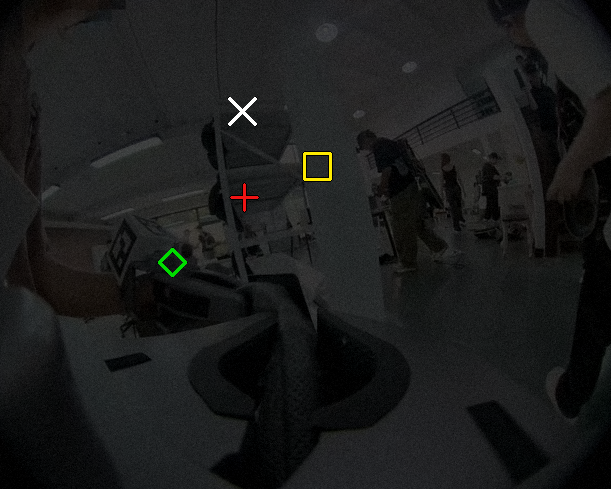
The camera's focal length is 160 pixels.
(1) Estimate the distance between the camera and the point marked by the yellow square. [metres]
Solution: 0.708 m
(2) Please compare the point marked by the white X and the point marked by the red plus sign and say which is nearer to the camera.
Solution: the point marked by the white X
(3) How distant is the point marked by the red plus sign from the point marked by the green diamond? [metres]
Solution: 1.438 m
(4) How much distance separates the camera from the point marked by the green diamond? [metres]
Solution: 0.152 m
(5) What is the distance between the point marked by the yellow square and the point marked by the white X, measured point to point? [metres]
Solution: 0.643 m
